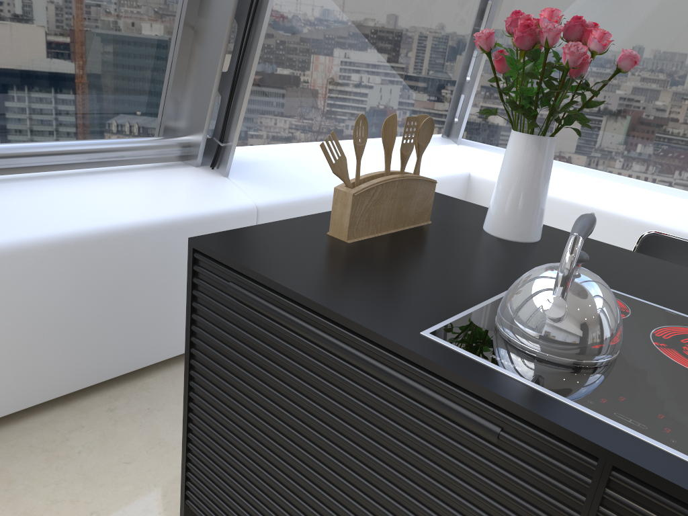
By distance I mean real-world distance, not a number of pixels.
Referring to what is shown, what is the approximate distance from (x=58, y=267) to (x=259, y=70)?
4.38 ft

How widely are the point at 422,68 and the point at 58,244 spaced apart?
2.49 m

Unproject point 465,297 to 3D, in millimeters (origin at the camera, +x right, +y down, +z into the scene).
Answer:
(247, 81, 1212)

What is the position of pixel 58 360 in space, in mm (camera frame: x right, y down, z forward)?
(-956, 343, 1997)

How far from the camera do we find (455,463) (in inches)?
38.0

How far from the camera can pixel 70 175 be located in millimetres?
2176

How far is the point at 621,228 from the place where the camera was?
3126mm

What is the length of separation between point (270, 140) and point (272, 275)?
1.98m

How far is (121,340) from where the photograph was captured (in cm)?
216

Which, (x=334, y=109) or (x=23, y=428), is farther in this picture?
(x=334, y=109)

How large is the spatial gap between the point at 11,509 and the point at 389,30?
2733 mm

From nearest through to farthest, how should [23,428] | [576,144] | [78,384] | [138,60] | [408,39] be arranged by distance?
[23,428], [78,384], [138,60], [408,39], [576,144]

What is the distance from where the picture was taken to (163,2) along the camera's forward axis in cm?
223

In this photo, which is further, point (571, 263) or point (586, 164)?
point (586, 164)

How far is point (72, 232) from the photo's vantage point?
1.91 m

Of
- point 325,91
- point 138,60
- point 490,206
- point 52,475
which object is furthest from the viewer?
point 325,91

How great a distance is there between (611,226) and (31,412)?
282 centimetres

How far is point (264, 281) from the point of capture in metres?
1.20

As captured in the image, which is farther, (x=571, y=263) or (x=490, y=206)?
(x=490, y=206)

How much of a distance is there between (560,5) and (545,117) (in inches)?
26.1

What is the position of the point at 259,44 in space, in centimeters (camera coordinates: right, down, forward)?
(-32, -81, 226)

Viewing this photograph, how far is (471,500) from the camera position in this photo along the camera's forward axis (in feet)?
3.17

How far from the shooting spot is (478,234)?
1651 millimetres
